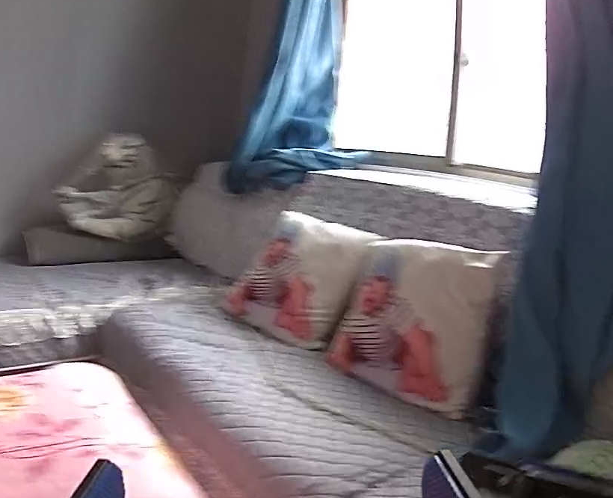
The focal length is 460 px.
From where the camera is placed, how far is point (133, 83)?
221.7cm

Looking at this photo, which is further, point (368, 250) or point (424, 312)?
point (368, 250)

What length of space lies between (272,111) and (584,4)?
4.238 feet

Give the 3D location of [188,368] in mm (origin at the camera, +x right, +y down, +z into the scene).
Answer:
(-253, 250, 935)

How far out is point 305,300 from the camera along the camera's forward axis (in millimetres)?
1250

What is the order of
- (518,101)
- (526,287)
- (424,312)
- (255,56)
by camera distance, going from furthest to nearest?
(255,56), (518,101), (424,312), (526,287)

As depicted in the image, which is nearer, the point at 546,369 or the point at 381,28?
the point at 546,369

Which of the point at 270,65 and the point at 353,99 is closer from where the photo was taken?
the point at 270,65

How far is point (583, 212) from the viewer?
942 mm

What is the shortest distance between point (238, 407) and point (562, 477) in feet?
2.343

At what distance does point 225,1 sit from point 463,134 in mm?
1664

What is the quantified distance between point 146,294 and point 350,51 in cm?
153.2

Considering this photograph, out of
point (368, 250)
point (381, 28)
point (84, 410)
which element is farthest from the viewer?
point (381, 28)

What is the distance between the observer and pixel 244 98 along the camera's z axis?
2622 mm

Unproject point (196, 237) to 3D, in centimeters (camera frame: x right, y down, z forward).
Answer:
(-49.7, -6.1, 207.2)

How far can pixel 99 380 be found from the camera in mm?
589

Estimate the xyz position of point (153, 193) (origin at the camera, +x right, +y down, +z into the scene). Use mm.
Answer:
(-734, -291, 2158)

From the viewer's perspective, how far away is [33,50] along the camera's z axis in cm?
183.2

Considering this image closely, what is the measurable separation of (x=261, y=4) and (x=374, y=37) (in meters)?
0.851

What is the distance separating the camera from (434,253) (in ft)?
3.531

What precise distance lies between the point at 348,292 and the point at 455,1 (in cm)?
136.1

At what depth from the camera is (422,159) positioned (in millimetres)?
1845

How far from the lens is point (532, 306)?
0.901 m
